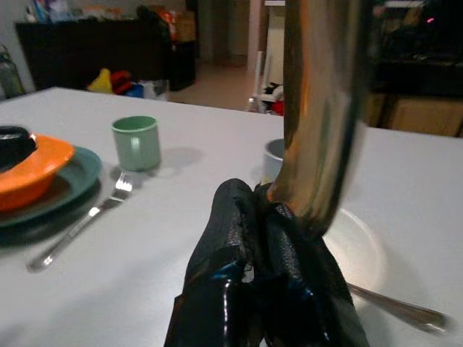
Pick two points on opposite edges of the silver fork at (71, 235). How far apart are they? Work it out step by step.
Physical size: about 19.2 cm
Opposite edges: (34, 272), (131, 178)
Size in pixels = sqrt((131 - 34)^2 + (272 - 178)^2) = 135 px
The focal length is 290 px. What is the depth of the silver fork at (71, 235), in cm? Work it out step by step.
Distance = focal length * physical size / size in pixels = 290 * 19.2 / 135 = 41.2 cm
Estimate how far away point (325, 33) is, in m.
0.07
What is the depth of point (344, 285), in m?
0.06
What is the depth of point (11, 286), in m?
0.30
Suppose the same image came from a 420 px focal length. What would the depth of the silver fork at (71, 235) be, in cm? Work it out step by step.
Distance = focal length * physical size / size in pixels = 420 * 19.2 / 135 = 59.7 cm
